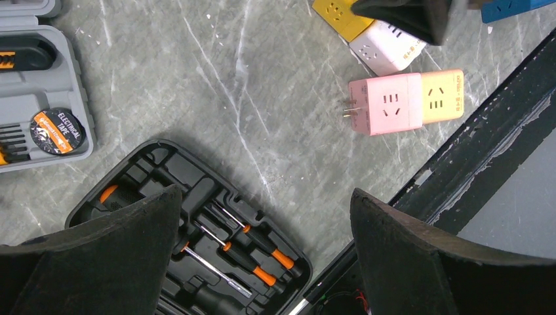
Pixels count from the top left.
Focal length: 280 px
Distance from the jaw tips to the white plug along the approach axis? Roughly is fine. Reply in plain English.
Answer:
Close to 190 millimeters.
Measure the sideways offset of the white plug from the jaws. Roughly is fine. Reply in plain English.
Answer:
About 117 millimeters to the right, I think.
